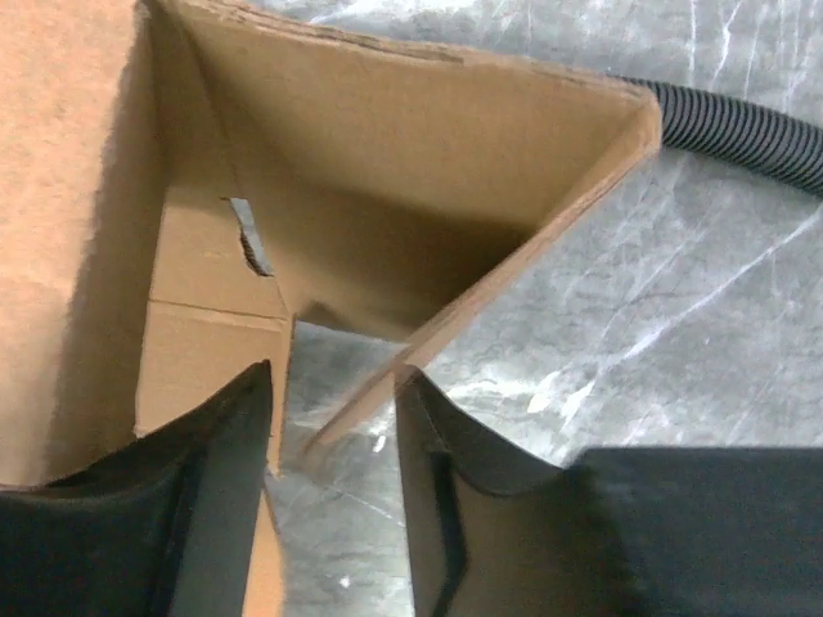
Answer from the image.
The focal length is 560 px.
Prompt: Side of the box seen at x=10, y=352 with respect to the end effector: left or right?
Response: Left.

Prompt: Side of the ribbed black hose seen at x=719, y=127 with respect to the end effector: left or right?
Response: Right.

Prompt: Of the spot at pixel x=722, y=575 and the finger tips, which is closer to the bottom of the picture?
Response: The spot at pixel x=722, y=575.

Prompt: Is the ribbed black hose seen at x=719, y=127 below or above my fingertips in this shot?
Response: Above.

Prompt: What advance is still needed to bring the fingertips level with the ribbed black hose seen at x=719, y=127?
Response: Roughly 122 millimetres.

